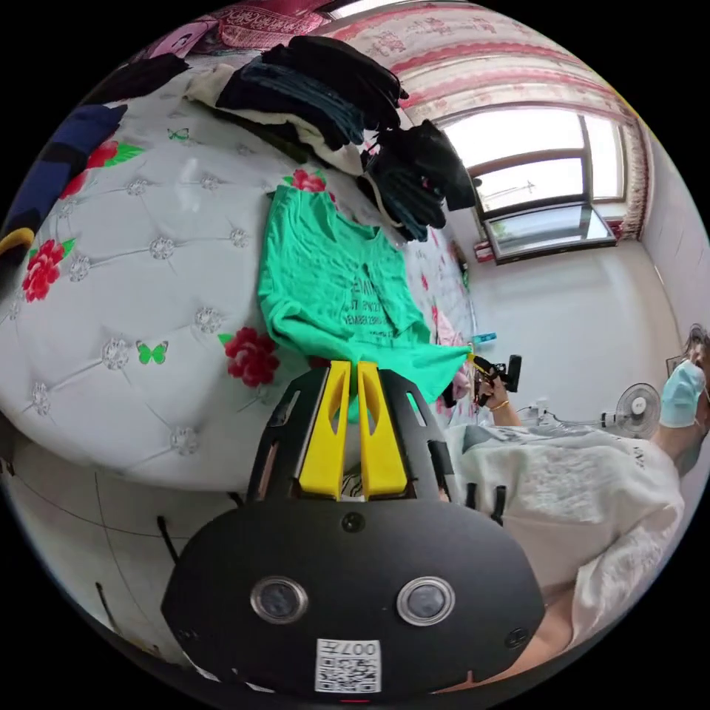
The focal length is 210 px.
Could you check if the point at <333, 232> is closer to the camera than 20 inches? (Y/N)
Y

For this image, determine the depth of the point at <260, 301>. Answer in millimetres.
272 millimetres from the camera.

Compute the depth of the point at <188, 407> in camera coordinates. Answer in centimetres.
Approximately 19.1 centimetres.

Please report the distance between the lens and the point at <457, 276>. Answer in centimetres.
Around 175.7 centimetres.

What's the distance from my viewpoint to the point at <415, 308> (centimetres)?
Maybe 64.5 centimetres.

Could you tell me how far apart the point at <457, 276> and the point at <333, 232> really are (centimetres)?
178.1 centimetres

